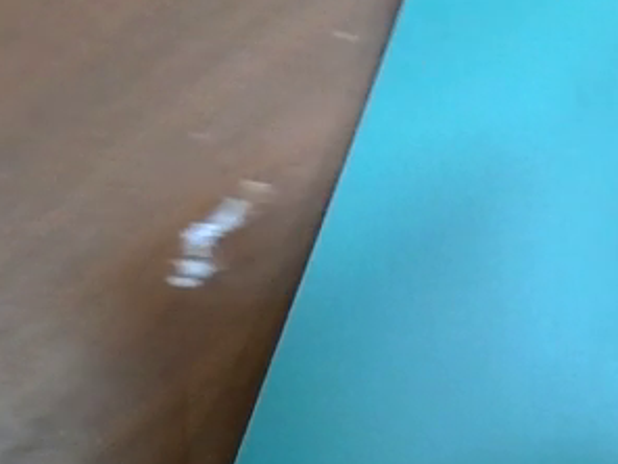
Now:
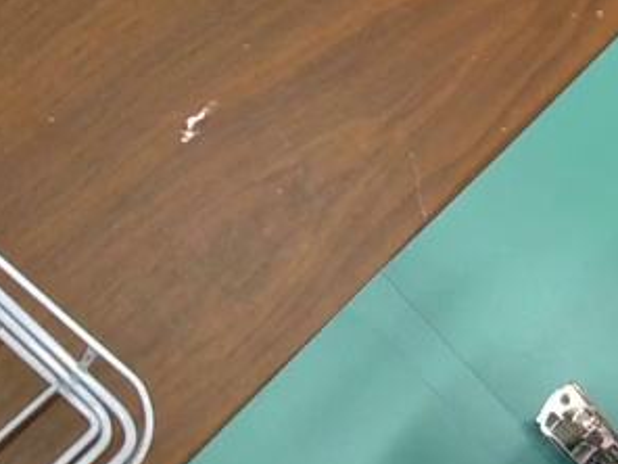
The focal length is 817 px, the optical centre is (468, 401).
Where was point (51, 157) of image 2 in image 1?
out of view
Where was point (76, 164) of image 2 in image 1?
out of view
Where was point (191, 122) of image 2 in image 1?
[196, 235]
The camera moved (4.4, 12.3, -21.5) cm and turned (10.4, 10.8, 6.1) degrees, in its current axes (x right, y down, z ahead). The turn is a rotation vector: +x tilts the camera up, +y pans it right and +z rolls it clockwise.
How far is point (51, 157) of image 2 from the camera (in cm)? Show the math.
Same point in image 1: out of view, so can't triangulate
Depth ≈ 32.7 cm
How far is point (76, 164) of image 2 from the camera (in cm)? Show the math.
Same point in image 1: out of view, so can't triangulate
Depth ≈ 33.1 cm
